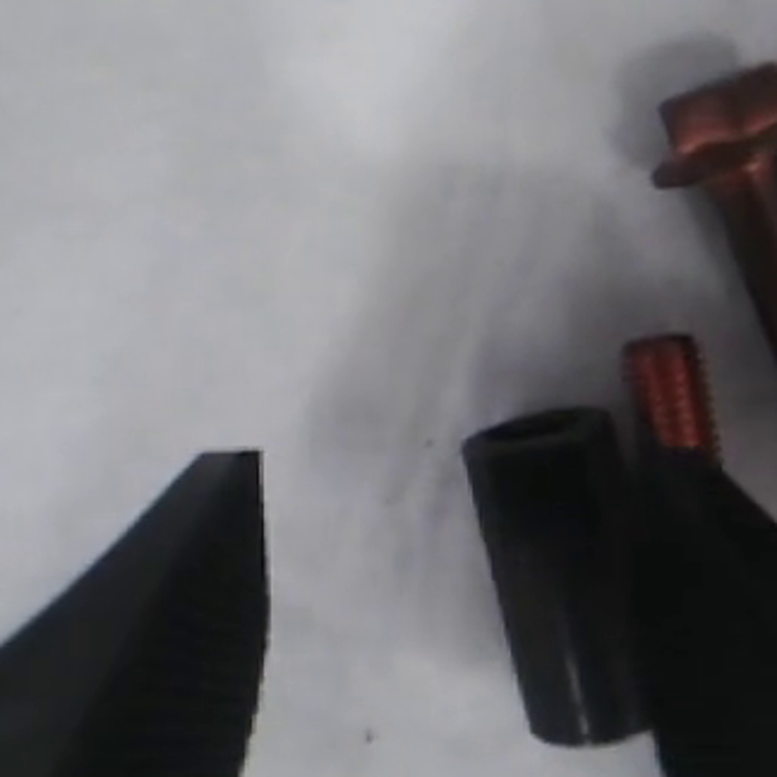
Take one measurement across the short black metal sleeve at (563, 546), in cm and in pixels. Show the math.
Physical size ≈ 3.6 cm
Endpoints: (533, 415), (609, 742)
Size in the image = √((609 − 533)² + (742 − 415)²) = 336 px
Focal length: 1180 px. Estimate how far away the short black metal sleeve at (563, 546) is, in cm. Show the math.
Distance from the camera = focal length × physical size ÷ size in the image = 1180 × 3.6 ÷ 336 = 12.6 cm
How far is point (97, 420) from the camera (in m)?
0.151
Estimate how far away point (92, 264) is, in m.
0.151
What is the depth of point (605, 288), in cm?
14.6
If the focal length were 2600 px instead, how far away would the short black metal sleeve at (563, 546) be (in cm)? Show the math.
Distance from the camera = focal length × physical size ÷ size in the image = 2600 × 3.6 ÷ 336 = 27.9 cm
